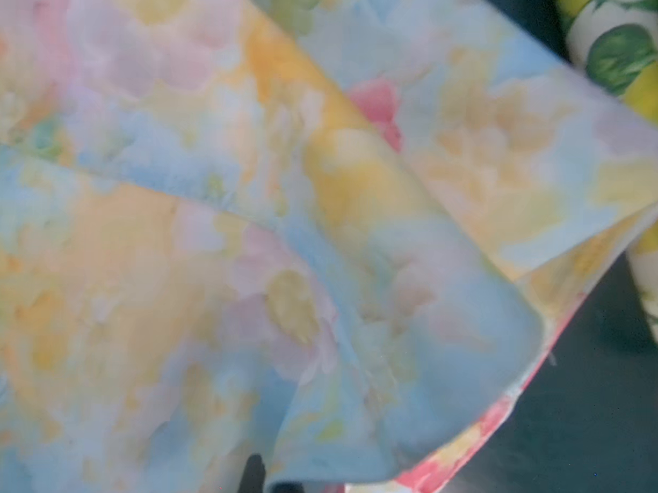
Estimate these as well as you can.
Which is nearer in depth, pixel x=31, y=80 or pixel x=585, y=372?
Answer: pixel x=31, y=80
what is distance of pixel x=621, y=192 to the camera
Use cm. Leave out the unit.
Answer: 10.8
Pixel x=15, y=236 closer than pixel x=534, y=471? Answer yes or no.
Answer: Yes
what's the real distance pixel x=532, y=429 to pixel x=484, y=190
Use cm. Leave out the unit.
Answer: 9.9
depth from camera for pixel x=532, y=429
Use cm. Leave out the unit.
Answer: 15.7
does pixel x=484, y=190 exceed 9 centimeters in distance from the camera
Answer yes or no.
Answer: Yes
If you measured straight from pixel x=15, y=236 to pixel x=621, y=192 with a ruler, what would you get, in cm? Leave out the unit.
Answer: 19.6
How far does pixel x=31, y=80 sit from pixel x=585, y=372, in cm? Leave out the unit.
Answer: 23.2
